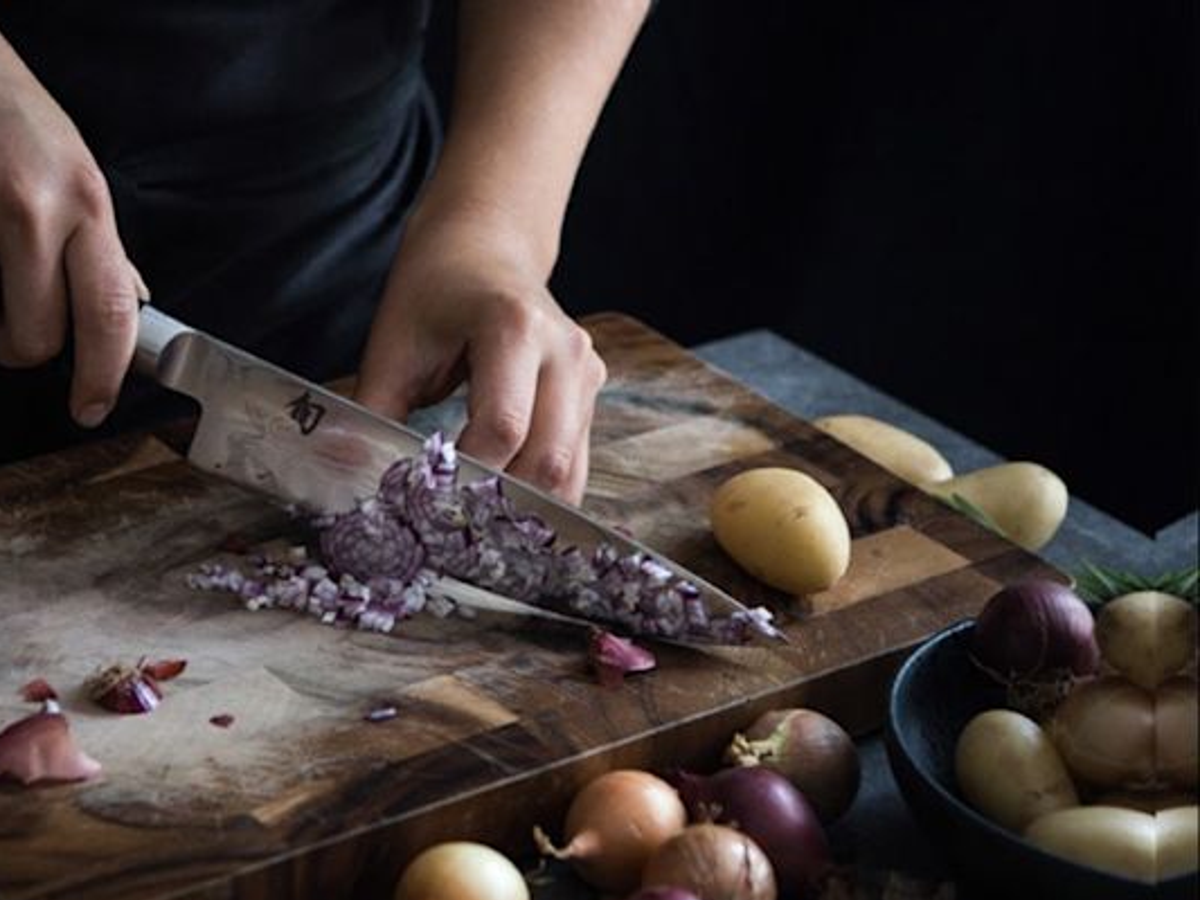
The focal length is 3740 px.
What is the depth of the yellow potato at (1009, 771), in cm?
94.2
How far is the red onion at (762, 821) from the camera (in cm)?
97.2
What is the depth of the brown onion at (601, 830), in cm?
97.6
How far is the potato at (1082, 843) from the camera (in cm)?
91.6
